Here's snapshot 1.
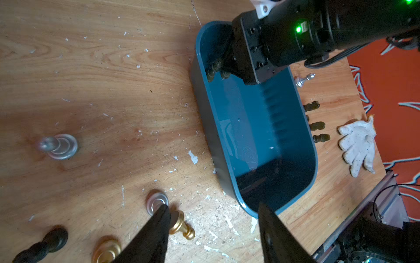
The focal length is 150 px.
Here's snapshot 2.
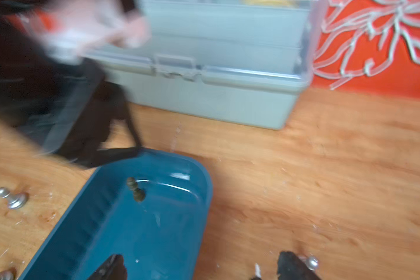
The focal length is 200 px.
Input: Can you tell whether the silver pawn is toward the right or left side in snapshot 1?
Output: Left.
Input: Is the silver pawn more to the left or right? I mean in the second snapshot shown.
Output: Left.
